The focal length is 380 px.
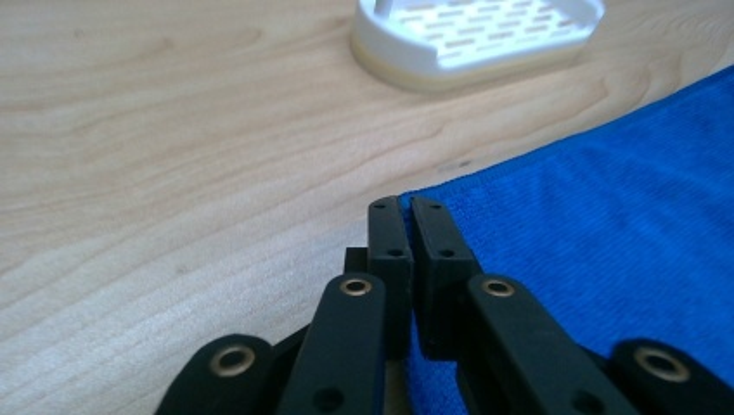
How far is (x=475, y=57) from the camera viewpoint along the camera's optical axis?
7.28 inches

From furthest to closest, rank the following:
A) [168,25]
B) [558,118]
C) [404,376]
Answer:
[558,118] > [168,25] > [404,376]

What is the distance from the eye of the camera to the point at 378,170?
6.04 inches

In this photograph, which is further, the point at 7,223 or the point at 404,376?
the point at 7,223

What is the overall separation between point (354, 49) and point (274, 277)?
0.129 metres

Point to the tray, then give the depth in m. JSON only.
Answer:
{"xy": [475, 33], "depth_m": 0.211}

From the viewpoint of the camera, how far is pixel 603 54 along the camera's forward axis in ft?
0.836

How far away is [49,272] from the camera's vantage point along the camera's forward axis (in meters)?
0.106

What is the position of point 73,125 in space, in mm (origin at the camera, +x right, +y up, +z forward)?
(-107, 30, 136)

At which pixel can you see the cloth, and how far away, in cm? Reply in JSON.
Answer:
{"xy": [605, 215], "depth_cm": 16.0}

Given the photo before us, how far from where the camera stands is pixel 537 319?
0.061 metres

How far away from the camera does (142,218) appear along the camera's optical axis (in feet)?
0.397

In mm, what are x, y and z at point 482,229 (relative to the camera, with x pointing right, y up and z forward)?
(41, -8, 134)

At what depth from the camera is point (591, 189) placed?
16.7 centimetres

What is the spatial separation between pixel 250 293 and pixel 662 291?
5.58 inches

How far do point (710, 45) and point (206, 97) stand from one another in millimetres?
383

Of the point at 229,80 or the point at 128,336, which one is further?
the point at 229,80

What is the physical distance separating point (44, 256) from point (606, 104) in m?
0.270

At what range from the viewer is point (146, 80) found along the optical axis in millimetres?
156
